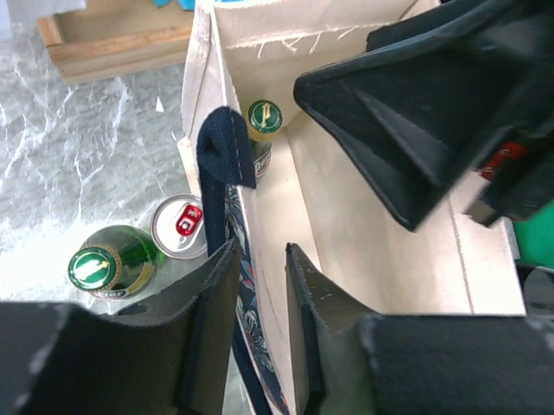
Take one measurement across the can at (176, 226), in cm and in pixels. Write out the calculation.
Physical span ≈ 4.9 cm
Edge pixels: (173, 197), (181, 258)
Span in the image = √((181 - 173)² + (258 - 197)²) = 62 px
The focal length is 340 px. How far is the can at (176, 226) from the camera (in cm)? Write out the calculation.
Distance = focal length · physical span / span in the image = 340 · 4.9 / 62 = 26.9 cm
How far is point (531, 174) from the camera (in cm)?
9.9
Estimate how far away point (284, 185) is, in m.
0.431
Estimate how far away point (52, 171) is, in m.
0.360
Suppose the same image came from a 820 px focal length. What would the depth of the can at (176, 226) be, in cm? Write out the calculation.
Distance = focal length · physical span / span in the image = 820 · 4.9 / 62 = 64.8 cm
